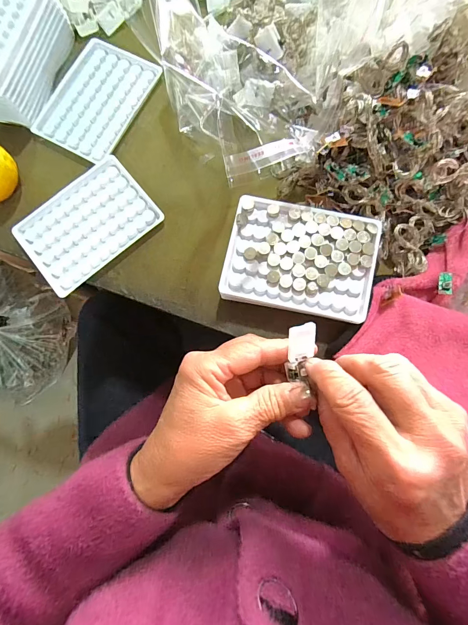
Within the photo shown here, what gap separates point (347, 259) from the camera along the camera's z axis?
0.282 meters

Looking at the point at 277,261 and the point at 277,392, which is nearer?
the point at 277,392

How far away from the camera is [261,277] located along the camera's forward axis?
290 mm

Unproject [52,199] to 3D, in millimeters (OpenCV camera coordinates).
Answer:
(-188, -117, 334)

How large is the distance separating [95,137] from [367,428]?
1.227ft

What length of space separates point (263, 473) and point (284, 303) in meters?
0.173

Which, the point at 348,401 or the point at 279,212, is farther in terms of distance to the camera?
the point at 279,212

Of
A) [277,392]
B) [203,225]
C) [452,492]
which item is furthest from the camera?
[203,225]

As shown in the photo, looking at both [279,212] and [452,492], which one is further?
[279,212]

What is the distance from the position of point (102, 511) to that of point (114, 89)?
15.81 inches

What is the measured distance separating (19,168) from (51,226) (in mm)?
77

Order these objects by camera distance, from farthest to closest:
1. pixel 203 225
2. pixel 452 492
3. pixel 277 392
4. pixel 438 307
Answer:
pixel 203 225
pixel 438 307
pixel 277 392
pixel 452 492

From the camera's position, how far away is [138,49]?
0.362 m

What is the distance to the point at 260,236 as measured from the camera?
11.63 inches

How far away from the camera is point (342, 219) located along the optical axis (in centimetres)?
28.7

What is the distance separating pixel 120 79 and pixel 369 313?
0.361 meters

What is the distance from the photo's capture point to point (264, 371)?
257 mm

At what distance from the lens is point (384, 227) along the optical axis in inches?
11.57

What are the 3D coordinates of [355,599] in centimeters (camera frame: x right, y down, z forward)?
(8.1, 19.1, 21.4)

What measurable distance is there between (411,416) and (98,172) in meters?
0.351

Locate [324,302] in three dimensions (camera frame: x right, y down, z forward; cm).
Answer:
(8.0, -0.9, 28.3)

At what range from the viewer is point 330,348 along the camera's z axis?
0.299 metres

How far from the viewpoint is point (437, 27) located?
271mm
